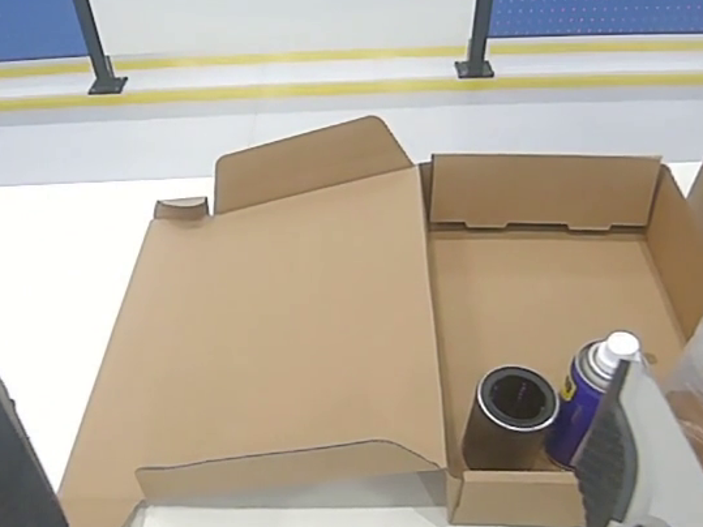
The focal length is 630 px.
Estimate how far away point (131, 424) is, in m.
0.47
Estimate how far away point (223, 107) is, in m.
2.35
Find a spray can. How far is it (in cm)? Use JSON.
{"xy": [591, 368], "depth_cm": 36.8}
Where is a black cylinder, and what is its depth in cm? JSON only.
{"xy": [515, 406], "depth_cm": 40.9}
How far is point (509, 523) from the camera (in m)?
0.41
